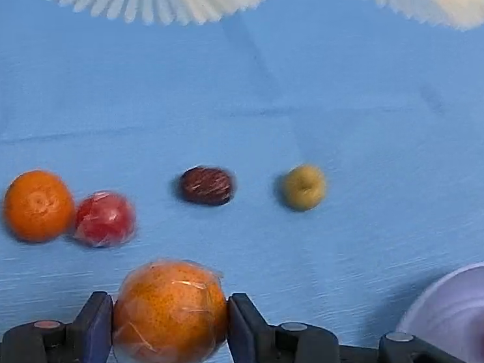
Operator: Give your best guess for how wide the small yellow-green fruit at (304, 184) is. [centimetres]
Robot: 2.8 cm
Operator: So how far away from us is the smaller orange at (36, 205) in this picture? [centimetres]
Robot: 24.3 cm
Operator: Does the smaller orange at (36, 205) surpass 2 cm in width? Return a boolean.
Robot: True
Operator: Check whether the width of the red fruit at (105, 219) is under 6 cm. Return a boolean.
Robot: True
